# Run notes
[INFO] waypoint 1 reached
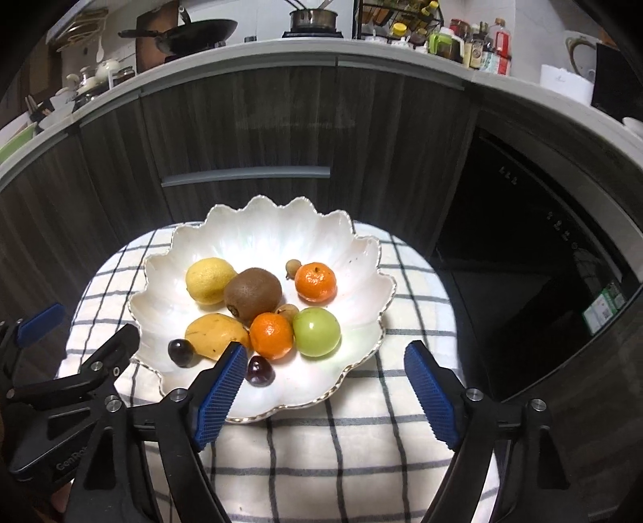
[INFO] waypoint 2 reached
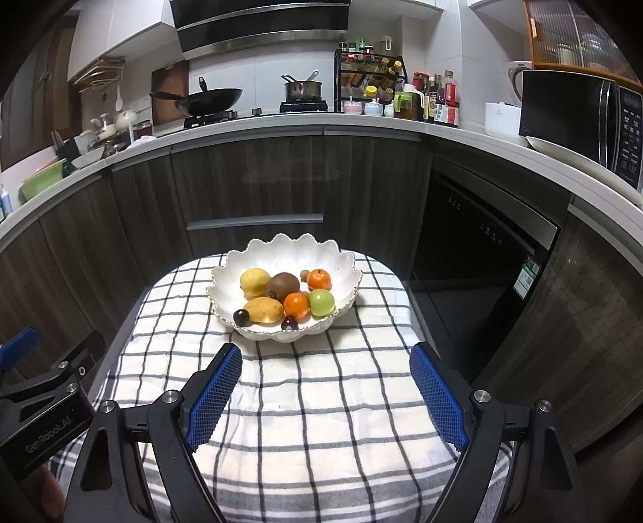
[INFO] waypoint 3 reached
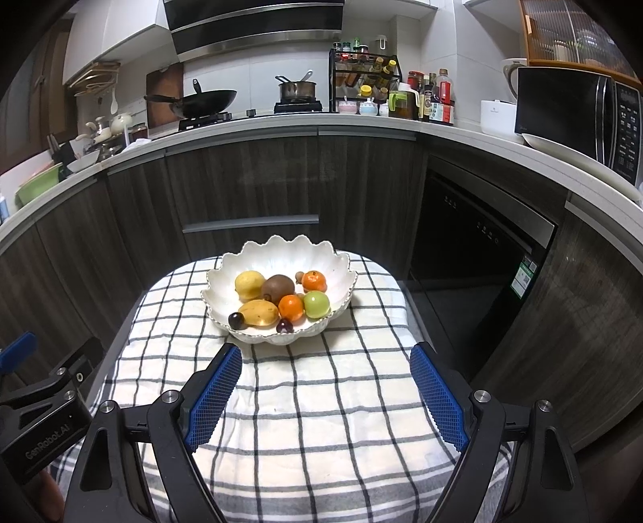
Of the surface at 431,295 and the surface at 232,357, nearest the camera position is the surface at 232,357.
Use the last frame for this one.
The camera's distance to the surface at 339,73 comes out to 0.906 metres.
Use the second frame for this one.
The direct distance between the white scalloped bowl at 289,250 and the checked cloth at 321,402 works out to 0.348 metres.
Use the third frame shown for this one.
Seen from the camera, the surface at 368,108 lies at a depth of 0.919 metres.
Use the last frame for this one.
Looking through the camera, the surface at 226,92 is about 0.796 metres away.
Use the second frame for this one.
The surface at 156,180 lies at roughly 0.790 metres from the camera.
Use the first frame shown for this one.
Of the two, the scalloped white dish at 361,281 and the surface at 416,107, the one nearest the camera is the scalloped white dish at 361,281.
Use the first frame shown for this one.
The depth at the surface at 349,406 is 0.221 metres.
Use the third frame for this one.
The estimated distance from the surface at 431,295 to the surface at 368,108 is 0.857 metres.
